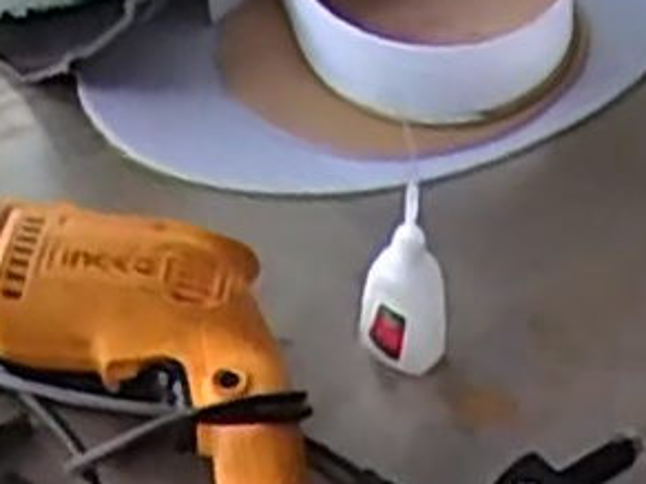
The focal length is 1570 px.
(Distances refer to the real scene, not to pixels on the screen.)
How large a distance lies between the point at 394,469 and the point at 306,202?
0.194m

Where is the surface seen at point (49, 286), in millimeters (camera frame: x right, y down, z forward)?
(-131, 21, 746)

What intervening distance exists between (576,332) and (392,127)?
170 millimetres

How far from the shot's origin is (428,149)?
906 mm

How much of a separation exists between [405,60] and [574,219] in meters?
0.128

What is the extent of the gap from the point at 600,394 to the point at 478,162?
171 mm

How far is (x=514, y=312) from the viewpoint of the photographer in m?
0.814

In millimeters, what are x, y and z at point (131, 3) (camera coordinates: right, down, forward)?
(-111, -138, 901)

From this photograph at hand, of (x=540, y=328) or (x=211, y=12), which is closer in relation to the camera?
(x=540, y=328)

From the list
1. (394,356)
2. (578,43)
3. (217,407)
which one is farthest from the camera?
(578,43)

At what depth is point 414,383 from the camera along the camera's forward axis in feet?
2.587

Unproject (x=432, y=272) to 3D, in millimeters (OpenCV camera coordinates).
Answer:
(53, 15, 773)

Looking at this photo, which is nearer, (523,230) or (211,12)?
(523,230)

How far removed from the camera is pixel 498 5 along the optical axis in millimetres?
1020

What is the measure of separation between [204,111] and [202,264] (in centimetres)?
17.3

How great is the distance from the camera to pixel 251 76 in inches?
36.41

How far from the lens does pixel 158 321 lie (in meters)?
0.736

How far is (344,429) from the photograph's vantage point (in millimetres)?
750

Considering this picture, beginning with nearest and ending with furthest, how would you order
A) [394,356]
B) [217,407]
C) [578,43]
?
[217,407], [394,356], [578,43]

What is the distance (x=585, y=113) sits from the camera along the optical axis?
36.45 inches

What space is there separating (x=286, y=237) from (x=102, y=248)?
0.136 metres

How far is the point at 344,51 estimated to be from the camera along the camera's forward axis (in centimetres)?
91.3

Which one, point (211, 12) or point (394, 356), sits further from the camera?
point (211, 12)
